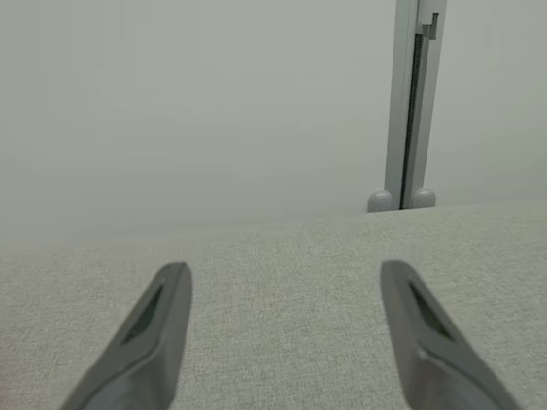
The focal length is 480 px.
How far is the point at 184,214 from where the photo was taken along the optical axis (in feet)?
2.526

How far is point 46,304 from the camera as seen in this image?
1.118 ft

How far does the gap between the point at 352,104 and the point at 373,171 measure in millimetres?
115

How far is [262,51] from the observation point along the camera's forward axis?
67.4cm

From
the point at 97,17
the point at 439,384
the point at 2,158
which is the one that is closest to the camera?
the point at 439,384

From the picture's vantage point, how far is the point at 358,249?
37.6 cm

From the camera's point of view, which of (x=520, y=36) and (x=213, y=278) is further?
(x=520, y=36)

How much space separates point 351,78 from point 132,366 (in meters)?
0.670

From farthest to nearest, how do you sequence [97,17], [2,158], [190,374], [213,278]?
[2,158] > [97,17] > [213,278] > [190,374]

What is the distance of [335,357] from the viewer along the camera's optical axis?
0.261 m

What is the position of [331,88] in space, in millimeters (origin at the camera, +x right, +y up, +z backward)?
(86, 167, -703)

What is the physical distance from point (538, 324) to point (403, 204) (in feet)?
1.776

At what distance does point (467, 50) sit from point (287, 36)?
0.262 meters

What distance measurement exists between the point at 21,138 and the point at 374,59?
513 millimetres

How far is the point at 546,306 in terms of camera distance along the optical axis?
28.6cm

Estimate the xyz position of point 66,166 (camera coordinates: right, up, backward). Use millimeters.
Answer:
(-303, 55, -722)

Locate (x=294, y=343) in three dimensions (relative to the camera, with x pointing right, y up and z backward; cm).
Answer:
(1.3, -8.1, -27.5)

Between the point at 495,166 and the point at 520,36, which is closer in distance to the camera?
the point at 520,36

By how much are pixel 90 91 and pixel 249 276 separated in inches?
17.86

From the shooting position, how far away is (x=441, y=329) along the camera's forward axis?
0.084 m

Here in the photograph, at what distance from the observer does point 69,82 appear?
26.42 inches

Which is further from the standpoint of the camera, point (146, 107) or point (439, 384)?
point (146, 107)

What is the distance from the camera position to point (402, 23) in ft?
2.211
